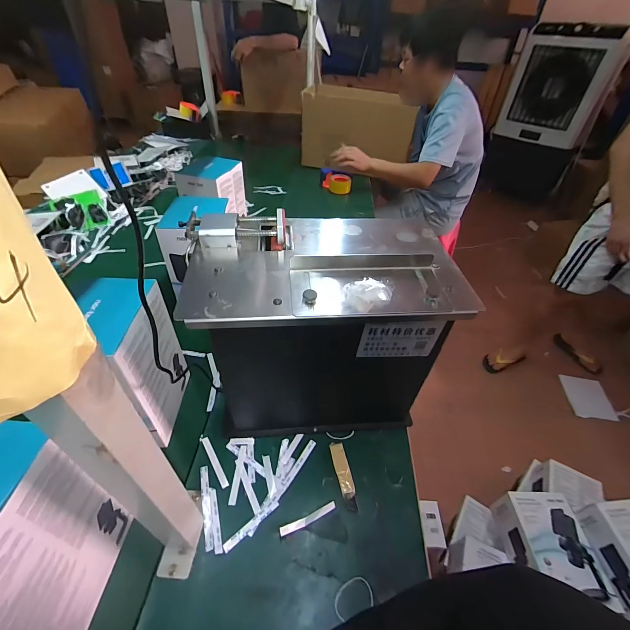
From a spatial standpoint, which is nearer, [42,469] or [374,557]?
[42,469]

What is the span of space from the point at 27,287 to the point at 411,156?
1.688 meters

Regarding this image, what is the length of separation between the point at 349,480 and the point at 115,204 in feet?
3.850

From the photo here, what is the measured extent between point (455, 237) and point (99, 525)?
1.833 m

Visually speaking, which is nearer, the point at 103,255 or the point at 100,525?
the point at 100,525

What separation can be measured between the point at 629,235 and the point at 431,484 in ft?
3.980

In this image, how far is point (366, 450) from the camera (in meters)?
0.530

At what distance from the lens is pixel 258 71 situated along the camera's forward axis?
198.5 cm

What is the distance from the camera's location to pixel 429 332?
40.2cm

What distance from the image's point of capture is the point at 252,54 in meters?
1.951

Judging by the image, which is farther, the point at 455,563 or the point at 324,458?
the point at 455,563

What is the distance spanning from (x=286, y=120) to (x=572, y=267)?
1.802m

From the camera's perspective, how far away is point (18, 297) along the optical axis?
14.5cm

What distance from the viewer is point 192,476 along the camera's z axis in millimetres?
490

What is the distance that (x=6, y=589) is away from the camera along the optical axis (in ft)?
0.856

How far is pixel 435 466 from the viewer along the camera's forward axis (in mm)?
1473

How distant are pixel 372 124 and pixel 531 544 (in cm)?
151.1

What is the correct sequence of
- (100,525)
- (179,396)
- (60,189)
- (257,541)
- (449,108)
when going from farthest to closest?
1. (449,108)
2. (60,189)
3. (179,396)
4. (257,541)
5. (100,525)

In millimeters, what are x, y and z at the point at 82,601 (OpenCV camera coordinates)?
(-260, 321, 358)

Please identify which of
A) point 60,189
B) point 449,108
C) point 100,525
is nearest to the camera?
point 100,525

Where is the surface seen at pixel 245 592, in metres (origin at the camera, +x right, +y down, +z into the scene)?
(-0.085, 0.339, 0.391)

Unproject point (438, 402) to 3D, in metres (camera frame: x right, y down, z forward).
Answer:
(0.614, 0.438, 1.598)

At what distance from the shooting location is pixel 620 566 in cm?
70.9
